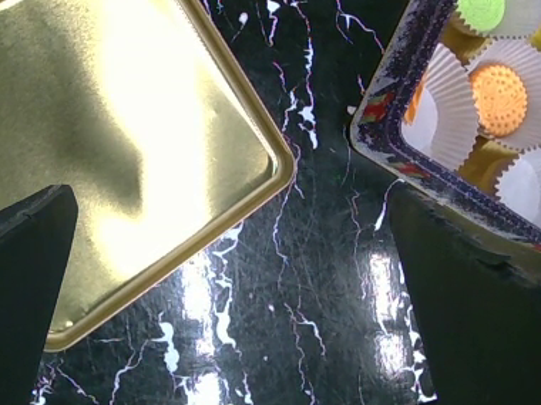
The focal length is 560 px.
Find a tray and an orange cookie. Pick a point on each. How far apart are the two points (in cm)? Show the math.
Tray: at (88, 74), depth ~ 30.7 cm
Orange cookie: at (500, 93), depth ~ 37.0 cm
Difference in the image plane ~ 25.8 cm
Depth difference = 37.0 - 30.7 = 6.3 cm
Straight-line distance = sqrt(difference in the image plane**2 + depth difference**2) = sqrt(25.8**2 + 6.3**2) = 26.6 cm
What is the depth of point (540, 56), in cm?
36.1
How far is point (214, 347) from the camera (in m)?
0.322
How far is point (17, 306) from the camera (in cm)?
11.0
